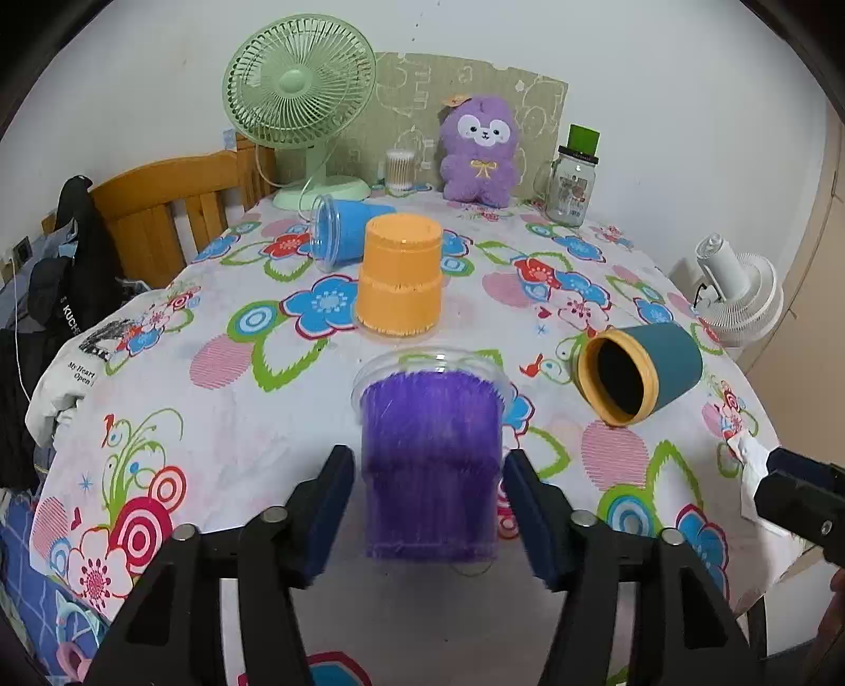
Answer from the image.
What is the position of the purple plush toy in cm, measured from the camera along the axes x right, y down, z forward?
(8.6, -35.4, 44.7)
